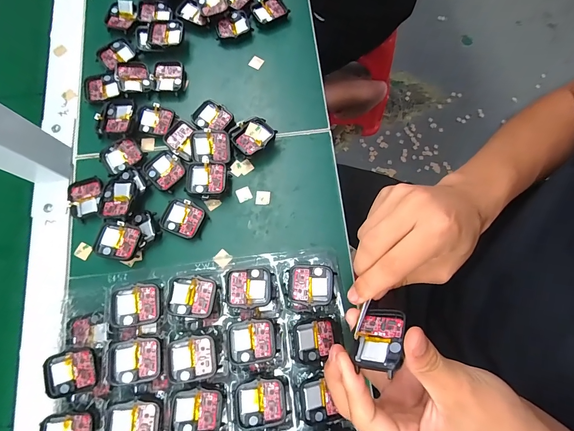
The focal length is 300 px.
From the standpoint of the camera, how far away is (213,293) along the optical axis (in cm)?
29.2

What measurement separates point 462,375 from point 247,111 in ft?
1.098

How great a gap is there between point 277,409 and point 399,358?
0.451 ft

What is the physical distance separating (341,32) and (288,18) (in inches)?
13.01

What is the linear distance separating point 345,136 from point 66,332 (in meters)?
1.063

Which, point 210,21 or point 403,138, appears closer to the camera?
point 210,21

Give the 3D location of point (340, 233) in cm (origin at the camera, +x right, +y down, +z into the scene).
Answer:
(5.8, 2.0, 32.2)

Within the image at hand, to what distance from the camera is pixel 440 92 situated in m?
1.230

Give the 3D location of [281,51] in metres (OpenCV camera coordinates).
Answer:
(-0.007, -0.214, 0.397)

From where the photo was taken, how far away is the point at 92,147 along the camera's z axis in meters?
0.363

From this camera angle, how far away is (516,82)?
1267 mm

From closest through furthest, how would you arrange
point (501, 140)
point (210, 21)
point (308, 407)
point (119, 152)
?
point (308, 407) < point (501, 140) < point (119, 152) < point (210, 21)

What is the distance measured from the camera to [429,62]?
4.279ft

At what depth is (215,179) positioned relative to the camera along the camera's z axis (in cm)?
32.9

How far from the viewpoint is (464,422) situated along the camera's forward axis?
0.600 feet

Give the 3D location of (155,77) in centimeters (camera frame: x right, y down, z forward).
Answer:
(-15.9, -16.7, 37.6)

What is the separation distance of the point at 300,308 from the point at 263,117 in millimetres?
225

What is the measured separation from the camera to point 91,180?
346 mm

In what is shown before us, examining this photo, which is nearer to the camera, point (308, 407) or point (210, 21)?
point (308, 407)

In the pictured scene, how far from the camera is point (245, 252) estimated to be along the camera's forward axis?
0.326m

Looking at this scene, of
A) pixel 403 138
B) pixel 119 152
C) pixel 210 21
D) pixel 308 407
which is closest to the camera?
pixel 308 407

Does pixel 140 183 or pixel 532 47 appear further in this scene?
pixel 532 47

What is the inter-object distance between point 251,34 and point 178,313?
1.141 feet
